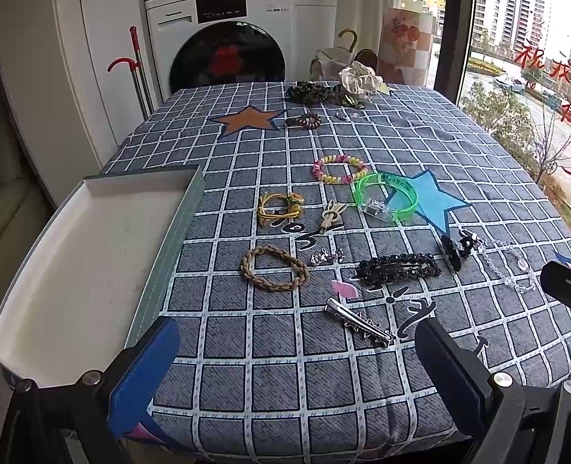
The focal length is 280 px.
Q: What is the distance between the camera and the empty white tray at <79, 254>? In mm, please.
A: 275
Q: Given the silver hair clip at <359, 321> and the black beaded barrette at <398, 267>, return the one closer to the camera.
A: silver hair clip
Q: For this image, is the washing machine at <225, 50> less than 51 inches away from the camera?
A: Yes.
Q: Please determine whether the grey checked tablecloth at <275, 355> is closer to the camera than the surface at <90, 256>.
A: Yes.
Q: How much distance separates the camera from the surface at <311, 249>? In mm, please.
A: 273
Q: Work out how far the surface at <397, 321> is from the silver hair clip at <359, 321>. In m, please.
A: 0.035
